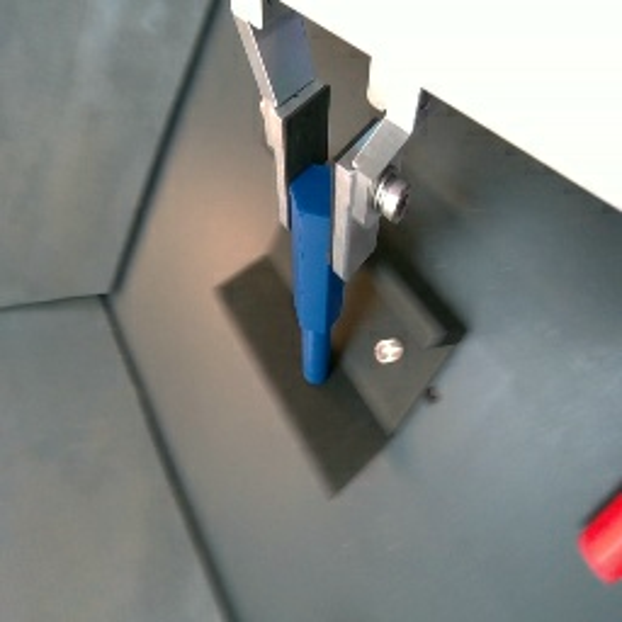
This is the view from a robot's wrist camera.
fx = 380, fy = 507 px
- the point at (475,319) vs the point at (302,540), which is further away
Reply in plain English.
- The point at (302,540) is further away.
- Out of the point at (302,236) and the point at (149,516), which one is the farther away? Reply in plain English.
- The point at (149,516), I'd say.
- Estimate the extra distance from the camera to the point at (236,426) compared with the point at (385,581). Reply in plain English.
- The point at (236,426) is farther by 7.2 centimeters.
- How far back from the lens is the point at (35,266)? Reply in plain English.
- Approximately 37.4 centimeters.
